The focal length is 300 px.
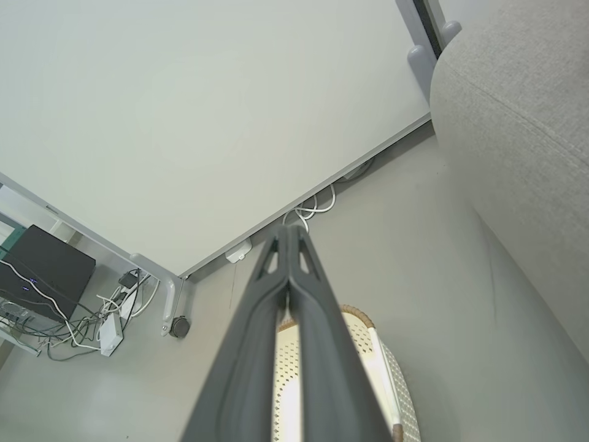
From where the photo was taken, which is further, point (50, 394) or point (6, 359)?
point (6, 359)

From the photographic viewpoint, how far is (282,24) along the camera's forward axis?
58.8 cm

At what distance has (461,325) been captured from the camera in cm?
49.3

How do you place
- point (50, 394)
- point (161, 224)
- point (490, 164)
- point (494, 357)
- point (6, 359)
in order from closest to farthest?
point (490, 164) < point (494, 357) < point (161, 224) < point (50, 394) < point (6, 359)

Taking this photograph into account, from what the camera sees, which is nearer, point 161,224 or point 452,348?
point 452,348

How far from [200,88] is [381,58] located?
401 millimetres

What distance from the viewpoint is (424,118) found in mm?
749

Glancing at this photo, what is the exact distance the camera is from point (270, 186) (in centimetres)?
83.4

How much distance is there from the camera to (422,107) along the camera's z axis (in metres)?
0.730

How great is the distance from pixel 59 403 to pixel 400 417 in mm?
1487

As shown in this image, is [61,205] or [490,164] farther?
[61,205]

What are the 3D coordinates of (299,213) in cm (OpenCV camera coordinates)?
(1.5, -2.5, 94.4)

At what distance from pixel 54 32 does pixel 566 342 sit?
1007mm

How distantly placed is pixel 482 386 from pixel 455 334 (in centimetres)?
8.2

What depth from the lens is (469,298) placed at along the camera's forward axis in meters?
0.512

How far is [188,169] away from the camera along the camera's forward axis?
772mm

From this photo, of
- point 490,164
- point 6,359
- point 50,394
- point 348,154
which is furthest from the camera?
point 6,359

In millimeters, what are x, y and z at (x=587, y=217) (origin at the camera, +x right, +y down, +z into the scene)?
(193, -2, 192)

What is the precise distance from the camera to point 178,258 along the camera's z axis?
0.977 metres

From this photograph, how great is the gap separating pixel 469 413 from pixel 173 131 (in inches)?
30.59

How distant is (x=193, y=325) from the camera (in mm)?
943

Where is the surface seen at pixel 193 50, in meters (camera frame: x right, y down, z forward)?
(-0.207, -0.349, 0.601)

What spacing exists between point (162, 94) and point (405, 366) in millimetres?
726
